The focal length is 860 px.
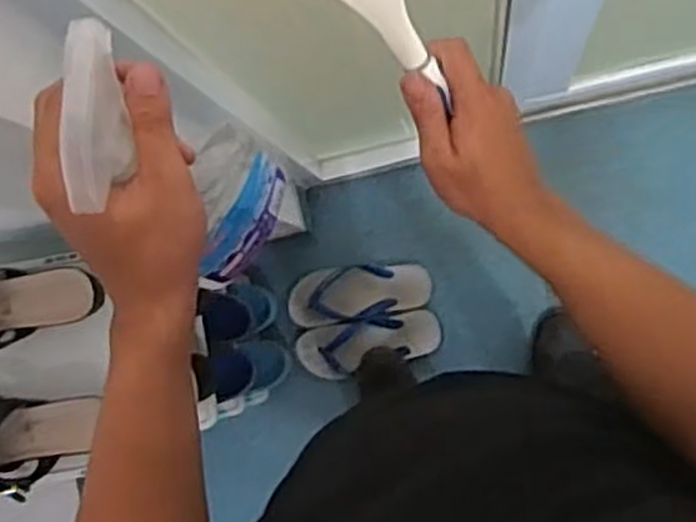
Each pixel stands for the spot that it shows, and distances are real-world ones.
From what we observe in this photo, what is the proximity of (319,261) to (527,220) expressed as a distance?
0.971 metres

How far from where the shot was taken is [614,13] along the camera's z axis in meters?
1.917

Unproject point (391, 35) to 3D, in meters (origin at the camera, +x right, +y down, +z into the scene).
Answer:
(0.027, -0.138, 0.533)

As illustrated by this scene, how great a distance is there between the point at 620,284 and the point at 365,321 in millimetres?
978

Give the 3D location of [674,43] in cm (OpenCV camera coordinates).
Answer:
(70.7, -47.2, 187.5)

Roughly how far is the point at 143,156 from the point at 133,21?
0.334m

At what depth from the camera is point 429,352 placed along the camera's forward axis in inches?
56.36

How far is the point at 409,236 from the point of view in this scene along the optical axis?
1495 millimetres

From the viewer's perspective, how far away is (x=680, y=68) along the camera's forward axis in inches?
54.40

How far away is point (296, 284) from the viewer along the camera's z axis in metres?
1.499

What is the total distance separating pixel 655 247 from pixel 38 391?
0.989 m

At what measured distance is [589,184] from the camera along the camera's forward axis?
4.657ft

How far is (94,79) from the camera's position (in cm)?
40.5

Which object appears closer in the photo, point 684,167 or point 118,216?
point 118,216

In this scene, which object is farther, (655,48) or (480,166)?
(655,48)

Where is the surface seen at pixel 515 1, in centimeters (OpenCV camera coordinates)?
(15.1, -23.3, 78.4)

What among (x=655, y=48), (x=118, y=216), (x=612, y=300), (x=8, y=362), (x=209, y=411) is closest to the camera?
(x=118, y=216)

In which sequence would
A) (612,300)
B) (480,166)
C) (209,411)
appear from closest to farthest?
1. (612,300)
2. (480,166)
3. (209,411)

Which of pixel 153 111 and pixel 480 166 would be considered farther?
pixel 480 166

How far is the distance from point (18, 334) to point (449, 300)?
0.772 meters

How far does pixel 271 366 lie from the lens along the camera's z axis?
1.474 metres

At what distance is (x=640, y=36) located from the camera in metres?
1.899

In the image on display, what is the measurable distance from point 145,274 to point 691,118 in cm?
118.9
